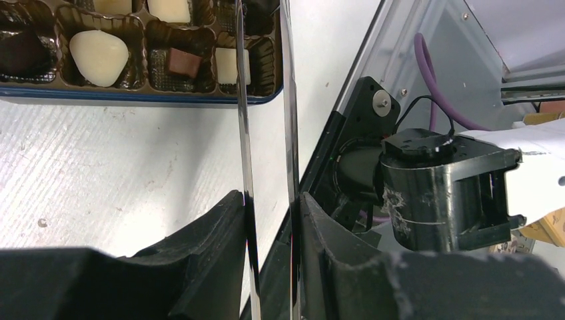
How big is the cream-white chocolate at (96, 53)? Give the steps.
True size ~ 3.2 cm
Edges: (83, 76), (109, 34)
Apparent size = sqrt((109 - 83)**2 + (76 - 34)**2) = 49 px
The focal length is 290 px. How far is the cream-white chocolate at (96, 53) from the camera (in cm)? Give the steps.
Depth = focal length * true size / apparent size = 290 * 3.2 / 49 = 18.9 cm
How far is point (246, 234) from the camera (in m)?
0.134
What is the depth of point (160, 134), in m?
0.224
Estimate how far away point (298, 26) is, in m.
0.275
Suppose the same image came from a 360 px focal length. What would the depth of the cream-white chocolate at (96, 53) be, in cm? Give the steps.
Depth = focal length * true size / apparent size = 360 * 3.2 / 49 = 23.5 cm
